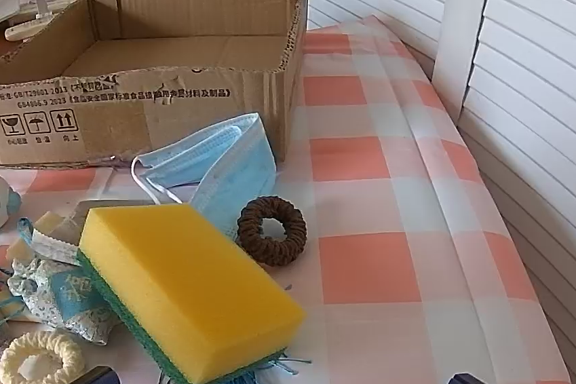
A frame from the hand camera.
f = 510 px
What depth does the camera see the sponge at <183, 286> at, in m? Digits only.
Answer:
0.214
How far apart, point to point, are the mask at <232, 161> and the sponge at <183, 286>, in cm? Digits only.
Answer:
12.5
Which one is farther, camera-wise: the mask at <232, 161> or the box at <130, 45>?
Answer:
box
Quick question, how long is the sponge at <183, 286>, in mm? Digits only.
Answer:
106
